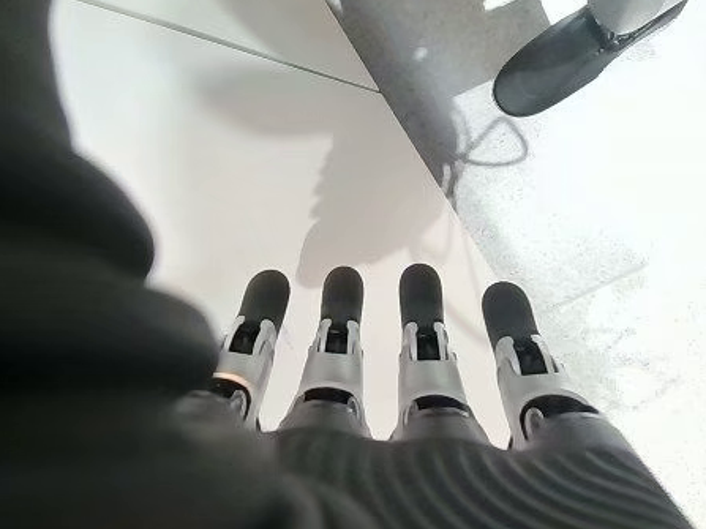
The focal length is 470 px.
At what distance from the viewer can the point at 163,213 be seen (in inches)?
5.92

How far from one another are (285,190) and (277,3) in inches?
8.00

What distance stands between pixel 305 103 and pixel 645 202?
1.289 feet

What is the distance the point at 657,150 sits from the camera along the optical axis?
49.3 cm

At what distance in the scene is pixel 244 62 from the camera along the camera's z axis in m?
0.26

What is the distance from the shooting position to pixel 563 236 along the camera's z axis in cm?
53.5

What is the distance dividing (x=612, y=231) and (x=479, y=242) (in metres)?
0.14

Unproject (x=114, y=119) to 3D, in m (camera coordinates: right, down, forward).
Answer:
(-0.077, -0.047, 0.154)

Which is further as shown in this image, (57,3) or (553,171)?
(553,171)

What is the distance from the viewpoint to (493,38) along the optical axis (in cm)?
51.1

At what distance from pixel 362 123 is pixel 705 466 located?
529 millimetres

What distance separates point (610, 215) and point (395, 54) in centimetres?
29.2

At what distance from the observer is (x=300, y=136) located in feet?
0.89

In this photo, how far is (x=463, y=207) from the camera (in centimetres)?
56.0

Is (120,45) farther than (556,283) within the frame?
No

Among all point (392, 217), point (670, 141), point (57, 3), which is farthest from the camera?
point (670, 141)

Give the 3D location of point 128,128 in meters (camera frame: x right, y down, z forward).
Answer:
(-0.074, -0.044, 0.157)

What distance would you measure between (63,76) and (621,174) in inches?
20.35

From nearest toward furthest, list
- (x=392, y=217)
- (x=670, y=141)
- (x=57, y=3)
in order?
(x=57, y=3) → (x=392, y=217) → (x=670, y=141)

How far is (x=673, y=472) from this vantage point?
20.90 inches

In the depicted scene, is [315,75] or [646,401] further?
[646,401]

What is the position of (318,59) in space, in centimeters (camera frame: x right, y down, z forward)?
(-2.7, -15.7, 37.3)

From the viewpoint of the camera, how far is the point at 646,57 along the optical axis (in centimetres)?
48.1
